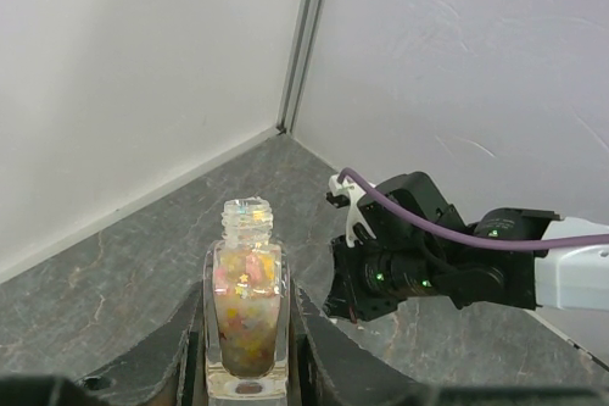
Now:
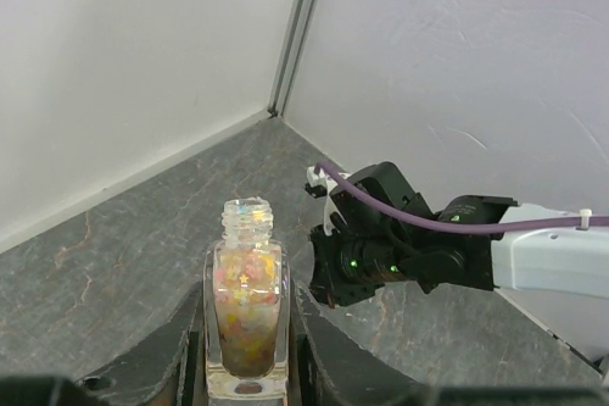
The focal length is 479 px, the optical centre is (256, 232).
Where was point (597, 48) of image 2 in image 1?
[600, 52]
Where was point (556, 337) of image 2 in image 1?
[576, 346]
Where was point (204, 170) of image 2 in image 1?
[214, 188]
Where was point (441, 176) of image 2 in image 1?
[451, 186]
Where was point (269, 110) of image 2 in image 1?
[278, 127]
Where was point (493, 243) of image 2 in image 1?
moved
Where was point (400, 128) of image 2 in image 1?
[407, 140]
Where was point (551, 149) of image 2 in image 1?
[560, 155]
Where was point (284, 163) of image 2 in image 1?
[293, 179]
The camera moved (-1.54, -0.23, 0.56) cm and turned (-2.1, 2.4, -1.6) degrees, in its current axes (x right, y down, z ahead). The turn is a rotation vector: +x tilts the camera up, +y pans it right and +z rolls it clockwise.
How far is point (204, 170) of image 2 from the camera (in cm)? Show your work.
Same point in image 1: (214, 188)
Lens distortion: small
Without the rotation = (214, 188) rotated by (2.1, -2.4, 1.6) degrees = (195, 169)
Disparity in x = 195 − 204 = -9 px, too small to triangulate
Depth by eye ≈ 82.2 cm
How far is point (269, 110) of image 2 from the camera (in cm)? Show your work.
Same point in image 1: (278, 127)
Lens distortion: small
Without the rotation = (278, 127) rotated by (2.1, -2.4, 1.6) degrees = (261, 109)
Disparity in x = 261 − 269 = -8 px, too small to triangulate
Depth by eye ≈ 97.6 cm
